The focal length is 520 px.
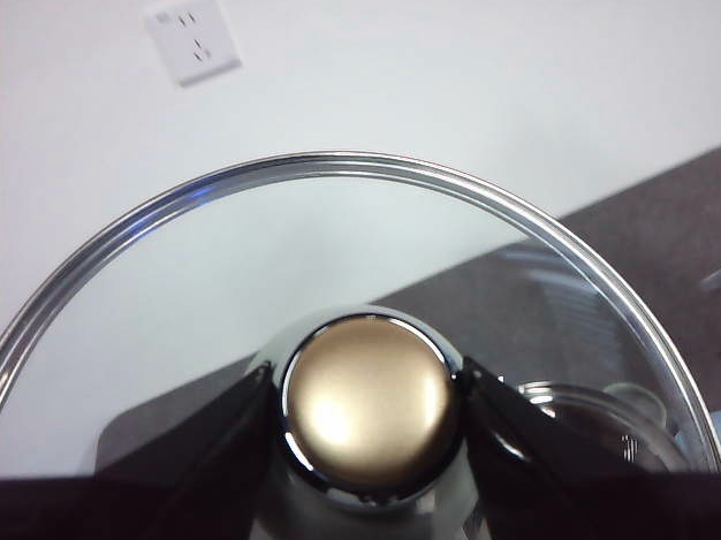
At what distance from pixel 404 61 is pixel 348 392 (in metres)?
0.79

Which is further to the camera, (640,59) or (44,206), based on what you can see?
(640,59)

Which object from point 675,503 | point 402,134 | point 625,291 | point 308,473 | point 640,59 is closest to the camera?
point 675,503

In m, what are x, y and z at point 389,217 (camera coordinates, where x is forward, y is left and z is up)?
(0.831, -0.047, 0.085)

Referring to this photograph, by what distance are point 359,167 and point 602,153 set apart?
95.0 cm

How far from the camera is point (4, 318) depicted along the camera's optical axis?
2.684 feet

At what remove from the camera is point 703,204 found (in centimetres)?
97.2

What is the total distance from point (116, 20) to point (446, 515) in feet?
2.55

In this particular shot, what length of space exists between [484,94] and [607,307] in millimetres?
750

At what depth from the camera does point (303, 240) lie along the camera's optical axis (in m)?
0.80

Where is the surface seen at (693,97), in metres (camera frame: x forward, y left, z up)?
(1.015, -0.651, 0.338)

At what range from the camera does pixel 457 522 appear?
13.0 cm

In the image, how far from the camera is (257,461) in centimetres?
10.6

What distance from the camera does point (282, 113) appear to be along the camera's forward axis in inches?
31.48

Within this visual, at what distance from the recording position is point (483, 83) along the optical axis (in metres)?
0.86

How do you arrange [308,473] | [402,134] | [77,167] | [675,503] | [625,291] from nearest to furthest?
1. [675,503]
2. [308,473]
3. [625,291]
4. [77,167]
5. [402,134]

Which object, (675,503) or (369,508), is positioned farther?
(369,508)

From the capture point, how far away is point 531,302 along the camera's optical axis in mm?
717

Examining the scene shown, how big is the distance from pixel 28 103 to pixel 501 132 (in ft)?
2.37

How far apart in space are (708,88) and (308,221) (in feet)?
2.75

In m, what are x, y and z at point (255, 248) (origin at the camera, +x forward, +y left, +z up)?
(0.784, 0.158, 0.033)

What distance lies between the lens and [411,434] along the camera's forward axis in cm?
10.4

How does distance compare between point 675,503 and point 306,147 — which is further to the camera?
point 306,147
